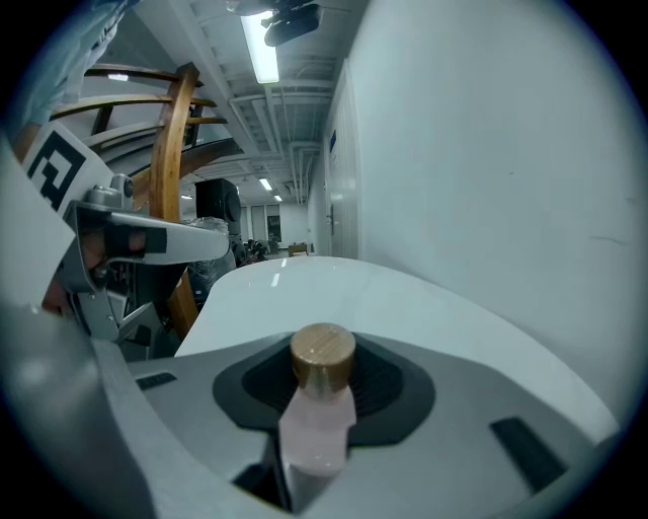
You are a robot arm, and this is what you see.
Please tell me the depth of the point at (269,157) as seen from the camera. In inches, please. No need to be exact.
roughly 87 inches
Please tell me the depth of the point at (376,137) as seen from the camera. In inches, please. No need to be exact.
roughly 21 inches
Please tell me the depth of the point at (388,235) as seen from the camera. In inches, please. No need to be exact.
roughly 22 inches
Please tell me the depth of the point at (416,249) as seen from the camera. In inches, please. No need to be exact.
roughly 16 inches
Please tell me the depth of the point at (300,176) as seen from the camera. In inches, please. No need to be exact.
roughly 118 inches
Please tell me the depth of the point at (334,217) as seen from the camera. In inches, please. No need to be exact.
roughly 57 inches
